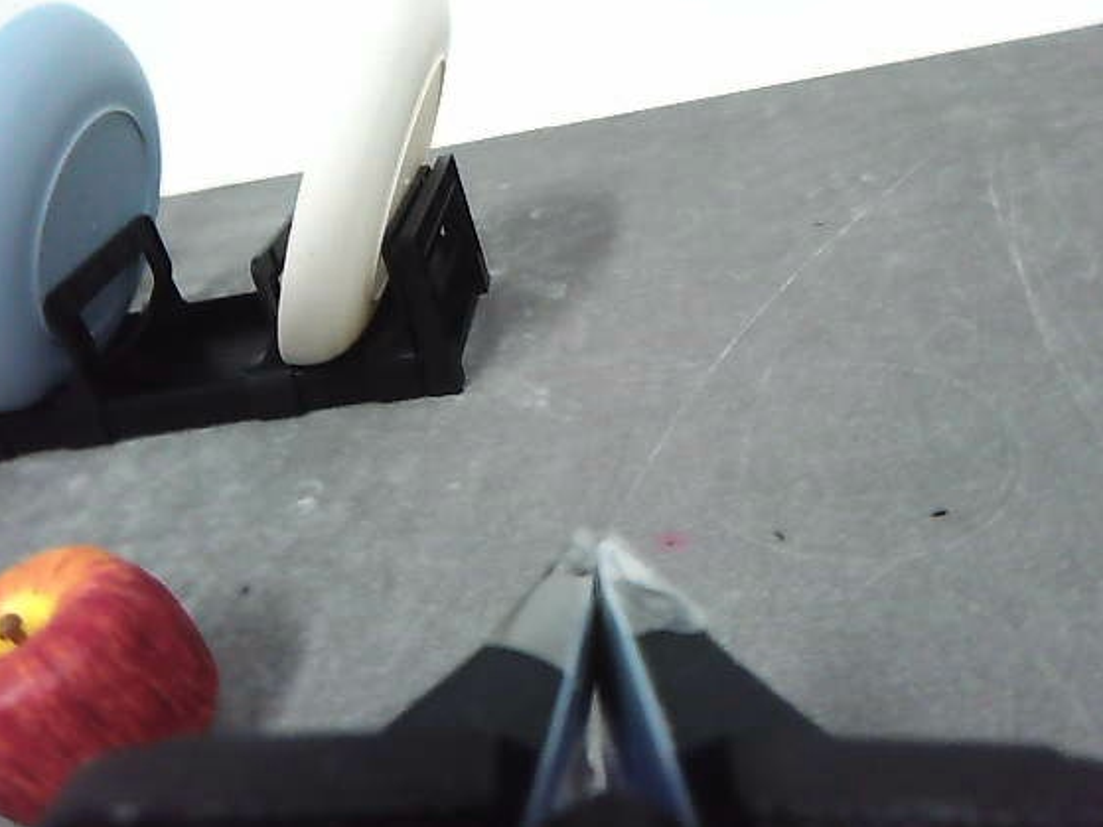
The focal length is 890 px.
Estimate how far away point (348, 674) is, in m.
0.29
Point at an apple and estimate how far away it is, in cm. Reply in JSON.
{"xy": [83, 662], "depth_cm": 23.0}
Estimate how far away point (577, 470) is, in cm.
35.4
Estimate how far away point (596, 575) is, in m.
0.12
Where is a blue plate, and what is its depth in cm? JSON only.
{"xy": [54, 113], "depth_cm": 37.7}
